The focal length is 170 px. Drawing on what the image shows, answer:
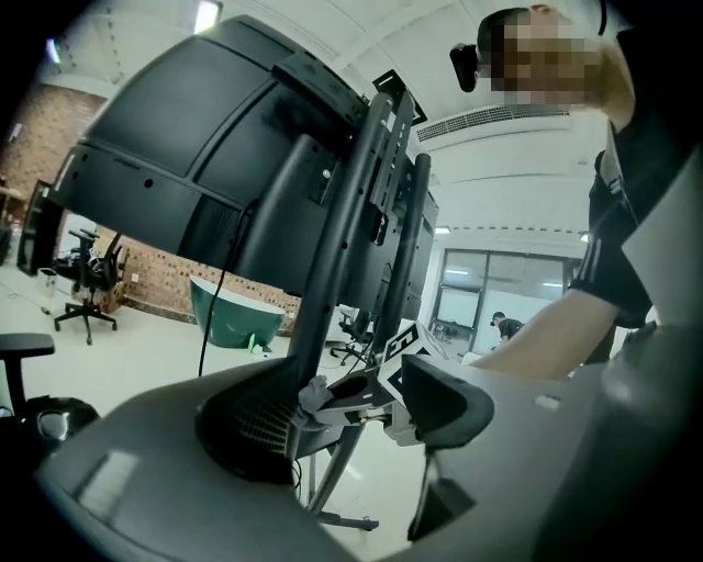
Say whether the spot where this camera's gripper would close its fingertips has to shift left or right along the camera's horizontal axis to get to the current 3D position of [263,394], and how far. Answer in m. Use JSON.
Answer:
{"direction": "left", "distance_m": 0.045}

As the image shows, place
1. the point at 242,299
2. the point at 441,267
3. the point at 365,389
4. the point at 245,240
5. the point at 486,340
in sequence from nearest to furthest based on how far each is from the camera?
the point at 365,389 → the point at 245,240 → the point at 242,299 → the point at 486,340 → the point at 441,267

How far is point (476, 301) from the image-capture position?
3.008 metres

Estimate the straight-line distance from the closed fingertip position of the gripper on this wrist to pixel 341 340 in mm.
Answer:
2965

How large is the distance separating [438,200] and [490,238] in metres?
1.493

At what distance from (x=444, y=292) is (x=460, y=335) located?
1021 mm

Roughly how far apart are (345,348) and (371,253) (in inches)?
105.01

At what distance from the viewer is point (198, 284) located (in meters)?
1.432

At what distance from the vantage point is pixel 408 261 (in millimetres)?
380

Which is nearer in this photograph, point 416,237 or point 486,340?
point 416,237

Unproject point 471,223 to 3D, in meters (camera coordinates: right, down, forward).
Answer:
(2.448, -1.103, 2.834)

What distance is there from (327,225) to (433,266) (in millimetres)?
3947

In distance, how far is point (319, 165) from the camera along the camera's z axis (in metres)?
0.301

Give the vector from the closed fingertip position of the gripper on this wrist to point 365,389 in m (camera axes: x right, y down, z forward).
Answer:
(0.010, 0.083, 0.071)

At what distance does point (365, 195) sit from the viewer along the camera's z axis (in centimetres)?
25.1

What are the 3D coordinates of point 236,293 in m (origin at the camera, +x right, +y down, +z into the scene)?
(-1.667, 0.232, 2.166)

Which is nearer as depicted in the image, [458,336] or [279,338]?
[279,338]

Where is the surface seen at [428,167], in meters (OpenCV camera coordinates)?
(0.235, -0.332, 0.417)

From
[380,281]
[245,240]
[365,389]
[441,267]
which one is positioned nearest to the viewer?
[365,389]

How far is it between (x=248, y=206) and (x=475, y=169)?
2.154 meters

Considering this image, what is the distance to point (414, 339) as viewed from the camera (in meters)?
0.160

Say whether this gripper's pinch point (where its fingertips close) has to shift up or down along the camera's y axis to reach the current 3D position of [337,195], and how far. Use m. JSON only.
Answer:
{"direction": "up", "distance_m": 0.179}

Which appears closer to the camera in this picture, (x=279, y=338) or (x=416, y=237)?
(x=416, y=237)

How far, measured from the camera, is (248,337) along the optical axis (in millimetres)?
1808

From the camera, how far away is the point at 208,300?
1455mm

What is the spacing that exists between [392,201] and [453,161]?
5.744 ft

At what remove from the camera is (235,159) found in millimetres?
223
